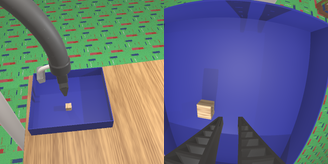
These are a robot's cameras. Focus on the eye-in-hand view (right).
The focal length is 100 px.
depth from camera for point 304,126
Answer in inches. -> It's roughly 5.6 in from the lens.
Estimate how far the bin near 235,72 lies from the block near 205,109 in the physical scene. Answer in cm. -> roughly 6.8 cm
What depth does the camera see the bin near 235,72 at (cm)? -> About 15.0 cm.
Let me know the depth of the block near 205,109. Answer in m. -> Close to 0.137 m.
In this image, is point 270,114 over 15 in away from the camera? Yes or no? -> No.
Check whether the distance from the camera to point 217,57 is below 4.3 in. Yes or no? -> No.
